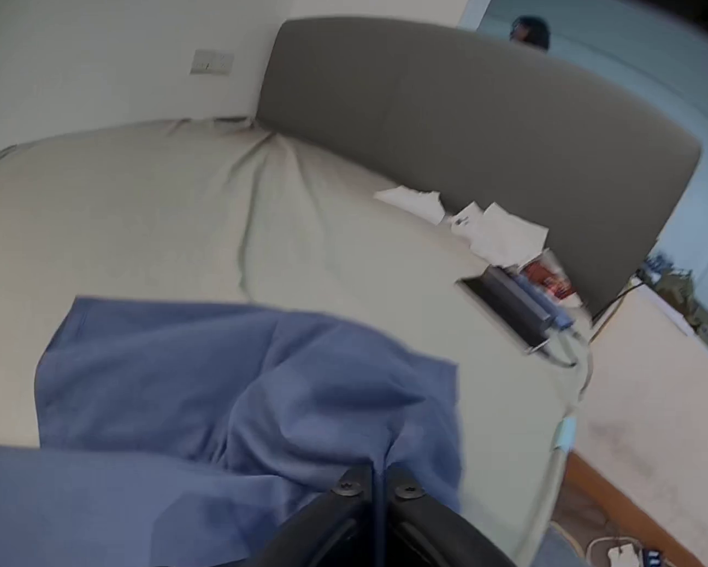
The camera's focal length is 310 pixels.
Operator: For this image, determine the depth of the surface at (589, 434). In cm, please. Format: JSON
Robot: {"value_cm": 66.3}
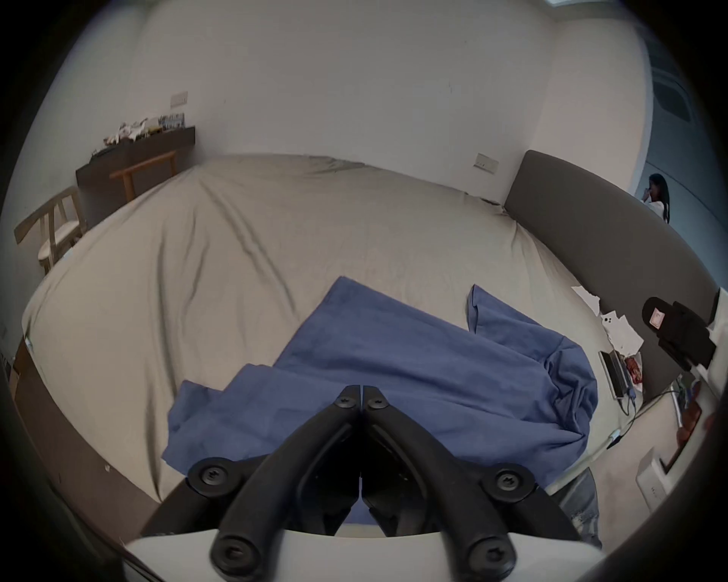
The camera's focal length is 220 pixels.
Operator: For this image, determine the depth of the surface at (276, 168). In cm, please. Format: JSON
Robot: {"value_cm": 83.6}
